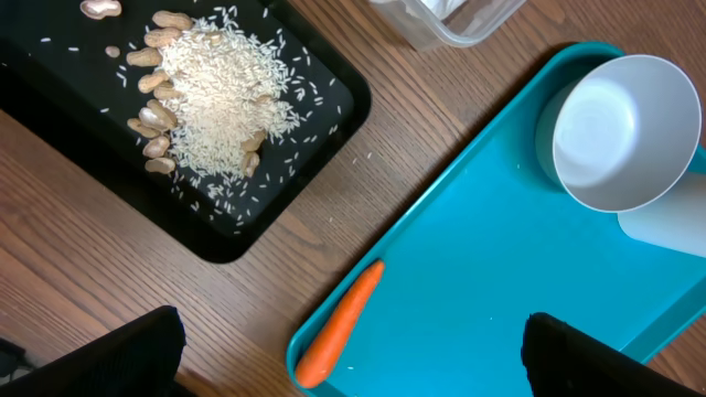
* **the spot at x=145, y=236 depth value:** 0.312 metres.
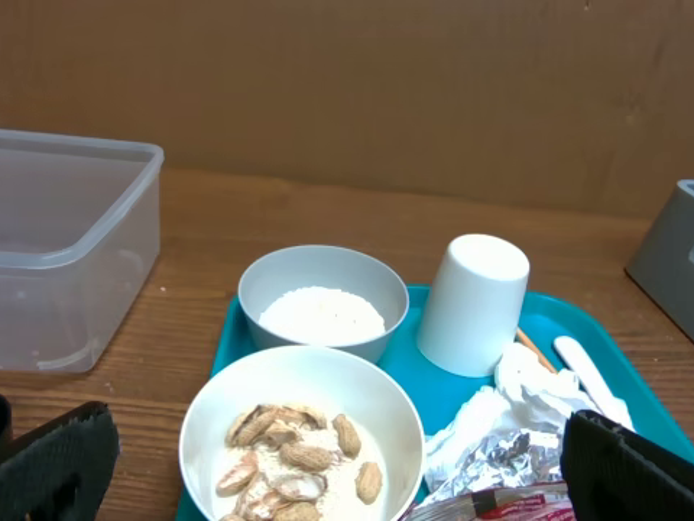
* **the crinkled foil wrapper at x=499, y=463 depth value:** 0.251 metres.
